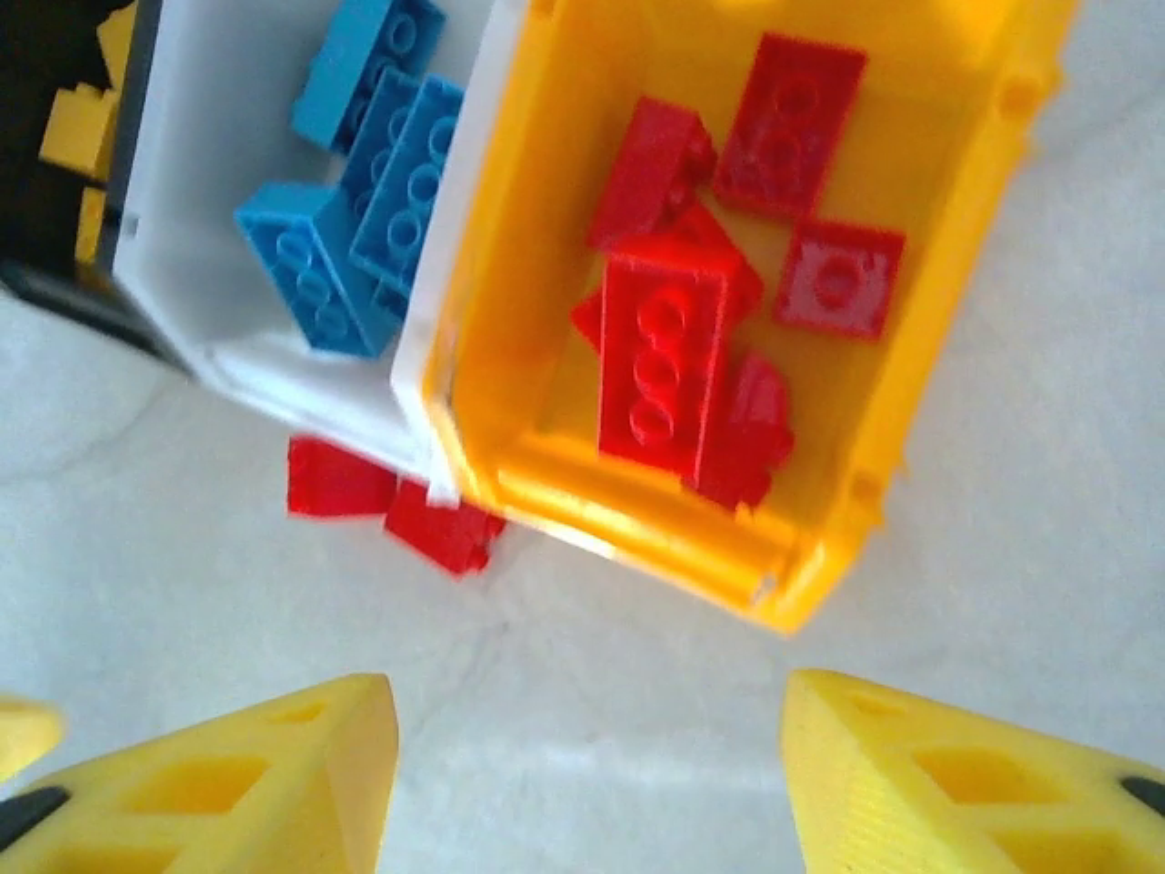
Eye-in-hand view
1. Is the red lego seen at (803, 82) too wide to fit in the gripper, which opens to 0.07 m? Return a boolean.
False
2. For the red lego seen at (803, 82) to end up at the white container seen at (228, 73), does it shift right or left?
left
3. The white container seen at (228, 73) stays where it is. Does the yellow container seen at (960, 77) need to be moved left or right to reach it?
left
